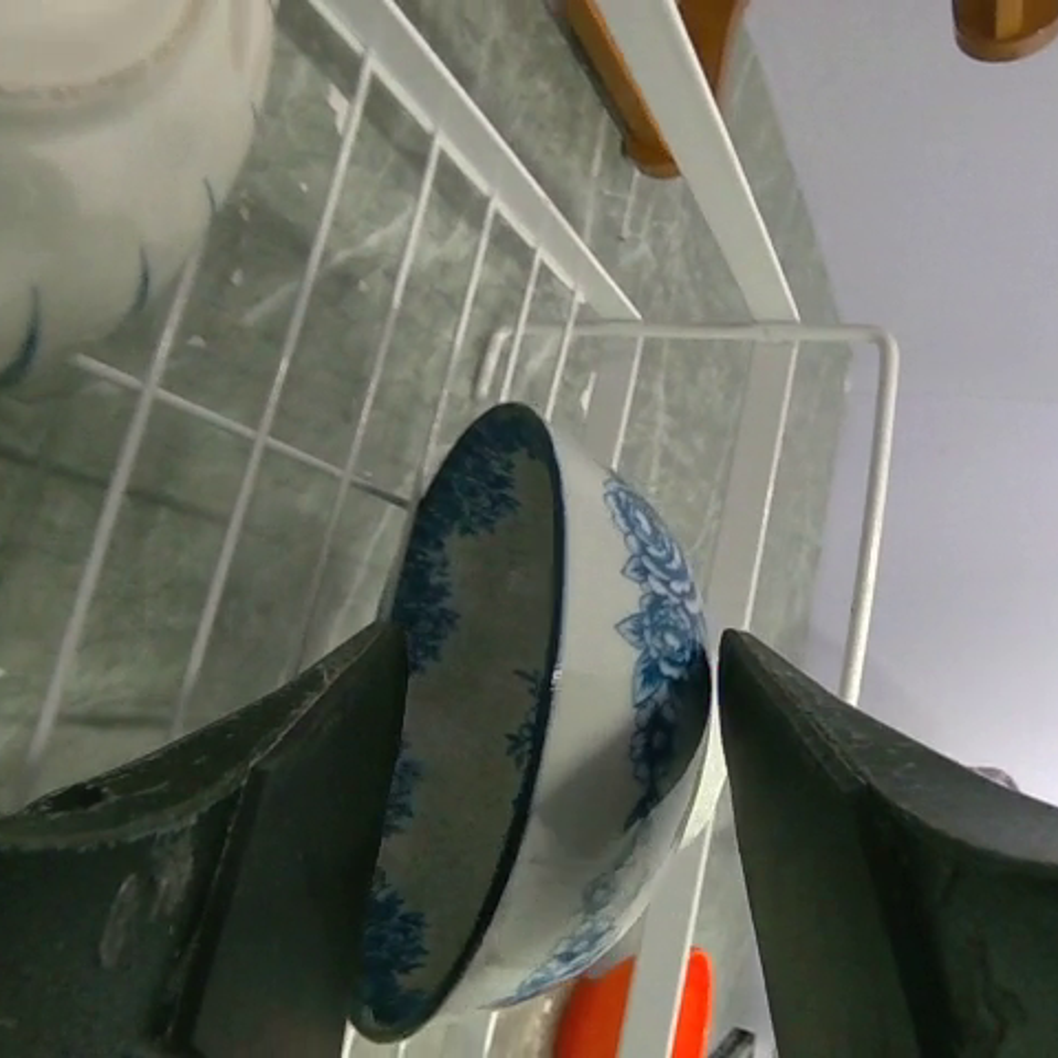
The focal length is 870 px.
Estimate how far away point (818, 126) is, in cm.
61.1
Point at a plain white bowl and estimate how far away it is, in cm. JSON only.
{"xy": [58, 142], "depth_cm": 7.6}
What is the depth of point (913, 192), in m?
0.657
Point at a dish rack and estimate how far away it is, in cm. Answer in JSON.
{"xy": [479, 369], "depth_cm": 30.9}
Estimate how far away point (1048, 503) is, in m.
0.894
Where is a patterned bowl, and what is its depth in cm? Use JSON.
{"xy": [587, 759], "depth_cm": 12.0}
